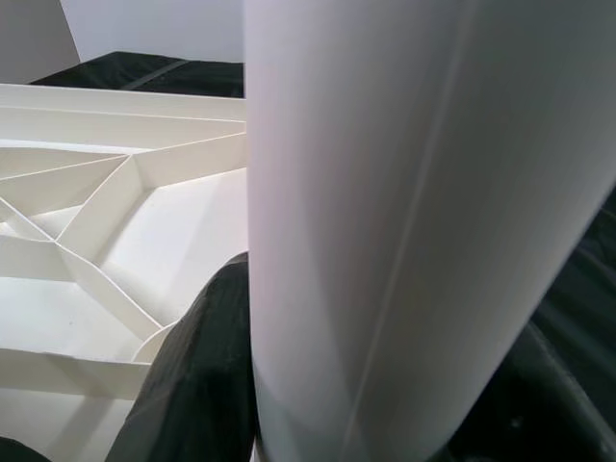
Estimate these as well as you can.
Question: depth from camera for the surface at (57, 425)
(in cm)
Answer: 17.7 cm

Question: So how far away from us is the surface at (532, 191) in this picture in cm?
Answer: 4.8 cm

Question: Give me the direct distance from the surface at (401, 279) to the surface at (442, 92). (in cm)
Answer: 2.5 cm

